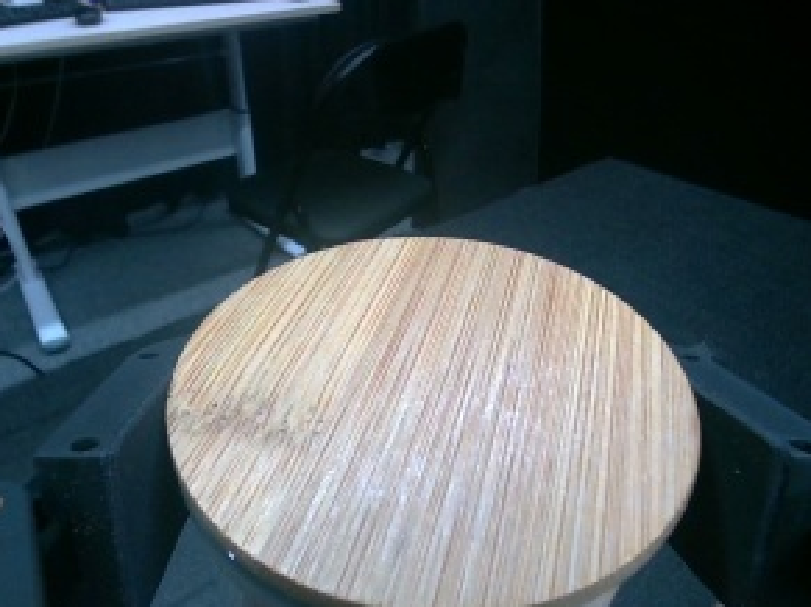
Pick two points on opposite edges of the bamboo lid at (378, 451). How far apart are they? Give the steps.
True size: about 6.2 cm
Edge pixels: (171, 451), (698, 451)
Apparent size = 698 - 171 = 527 px
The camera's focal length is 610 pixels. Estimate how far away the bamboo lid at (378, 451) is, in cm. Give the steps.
Depth = focal length * true size / apparent size = 610 * 6.2 / 527 = 7.2 cm
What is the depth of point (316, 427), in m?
0.074
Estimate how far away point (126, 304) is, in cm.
174.0
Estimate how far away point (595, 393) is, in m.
0.077
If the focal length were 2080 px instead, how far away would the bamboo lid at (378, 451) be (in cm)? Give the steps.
Depth = focal length * true size / apparent size = 2080 * 6.2 / 527 = 24.5 cm
